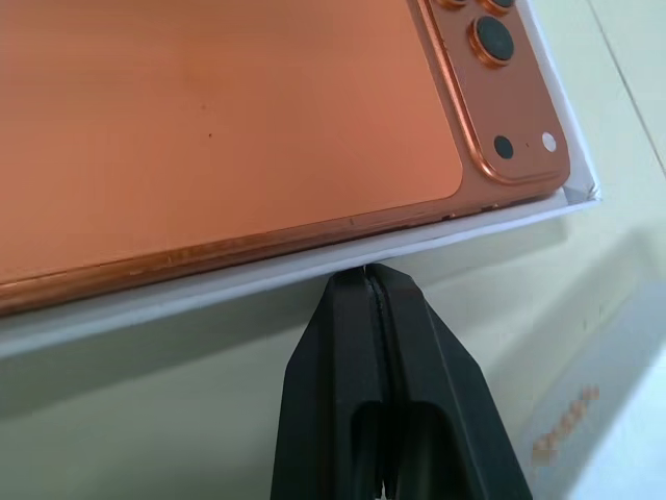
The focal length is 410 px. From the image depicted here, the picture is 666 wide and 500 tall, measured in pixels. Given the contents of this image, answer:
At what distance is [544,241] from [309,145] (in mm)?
94

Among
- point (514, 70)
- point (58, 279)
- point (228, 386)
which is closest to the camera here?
point (58, 279)

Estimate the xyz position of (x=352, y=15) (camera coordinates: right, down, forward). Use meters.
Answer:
(0.006, -0.057, 0.099)

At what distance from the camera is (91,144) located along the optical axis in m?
0.069

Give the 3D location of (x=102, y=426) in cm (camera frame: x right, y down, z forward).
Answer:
(-4.3, 3.4, 7.8)

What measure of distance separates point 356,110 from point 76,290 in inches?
2.55

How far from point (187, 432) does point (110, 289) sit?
0.034m

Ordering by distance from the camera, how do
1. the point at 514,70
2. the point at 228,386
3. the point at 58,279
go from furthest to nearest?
the point at 514,70 → the point at 228,386 → the point at 58,279

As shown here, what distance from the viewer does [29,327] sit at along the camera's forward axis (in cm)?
6.4

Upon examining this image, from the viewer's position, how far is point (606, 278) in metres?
0.145

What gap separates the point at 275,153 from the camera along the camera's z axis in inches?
3.16

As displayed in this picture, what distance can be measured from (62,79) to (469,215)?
0.291ft

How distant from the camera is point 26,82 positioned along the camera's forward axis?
68 mm

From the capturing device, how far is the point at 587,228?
14.8cm

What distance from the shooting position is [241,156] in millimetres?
78

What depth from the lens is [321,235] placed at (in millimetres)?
79

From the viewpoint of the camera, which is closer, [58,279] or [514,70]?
[58,279]

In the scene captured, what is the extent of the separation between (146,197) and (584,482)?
124 millimetres

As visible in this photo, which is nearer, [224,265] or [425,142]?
[224,265]

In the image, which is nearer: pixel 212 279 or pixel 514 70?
pixel 212 279

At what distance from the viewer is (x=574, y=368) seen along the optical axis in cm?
12.3

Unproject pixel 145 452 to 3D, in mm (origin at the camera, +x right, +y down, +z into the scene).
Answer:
(-36, 40, 79)

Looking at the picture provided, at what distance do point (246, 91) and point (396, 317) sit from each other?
0.053 meters
